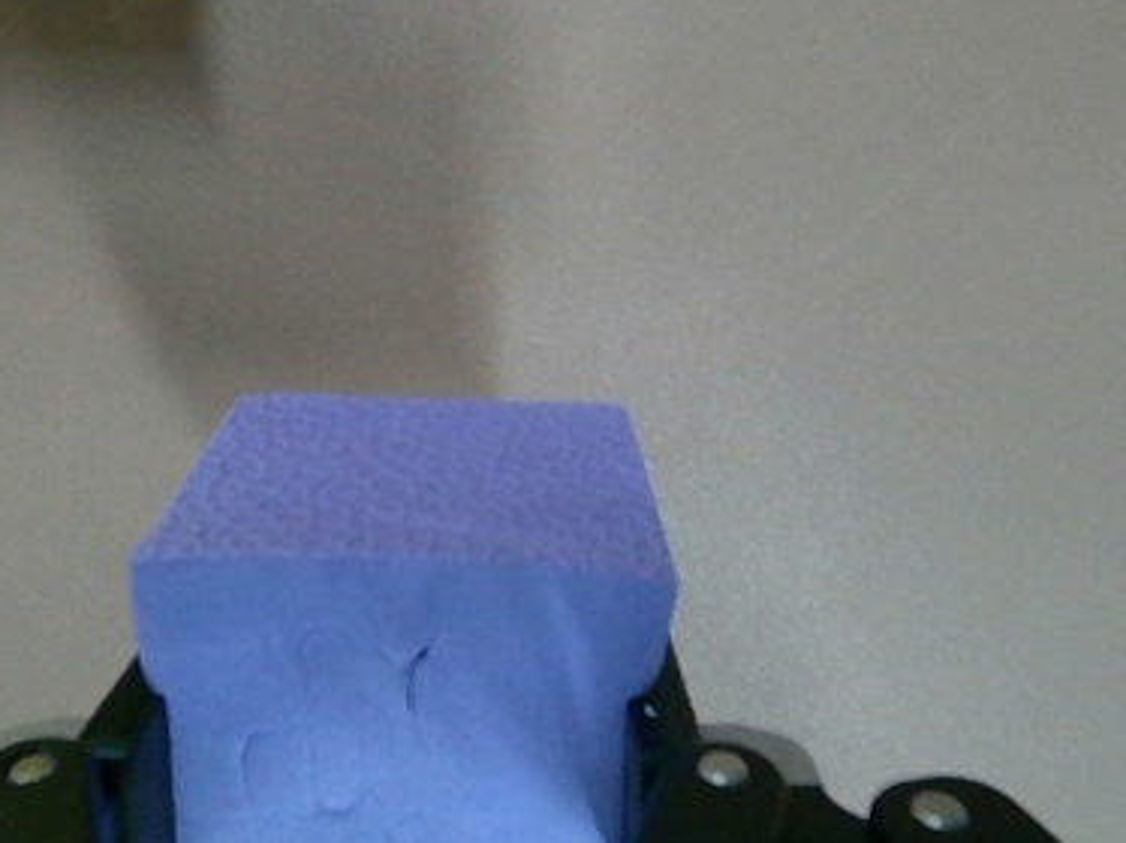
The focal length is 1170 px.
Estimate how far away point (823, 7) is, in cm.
24.5
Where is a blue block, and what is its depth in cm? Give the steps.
Pixel: (404, 600)
Edge pixels: (155, 684), (645, 684)
Size in the image = 645 - 155 = 490 px
True size ≈ 5.5 cm
Distance from the camera = focal length * true size / size in the image = 1170 * 5.5 / 490 = 13.1 cm
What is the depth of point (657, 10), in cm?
24.4
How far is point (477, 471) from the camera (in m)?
0.148
